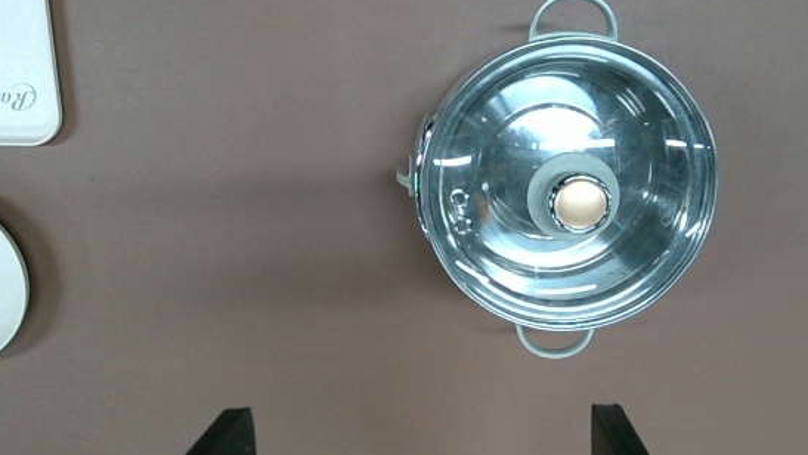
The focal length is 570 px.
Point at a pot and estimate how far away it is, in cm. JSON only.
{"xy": [565, 198], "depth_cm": 41.1}
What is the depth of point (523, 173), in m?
0.543
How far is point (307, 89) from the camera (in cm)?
57.5
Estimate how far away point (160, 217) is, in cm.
60.4
